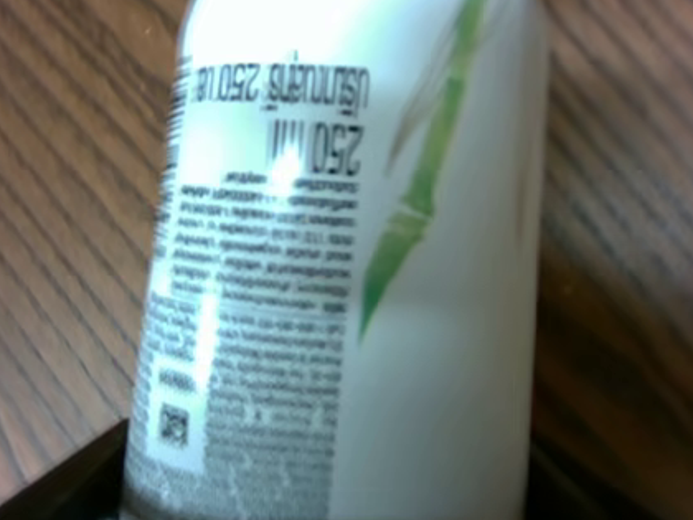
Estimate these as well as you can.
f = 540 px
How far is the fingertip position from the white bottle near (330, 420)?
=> Distance is 3.7cm.
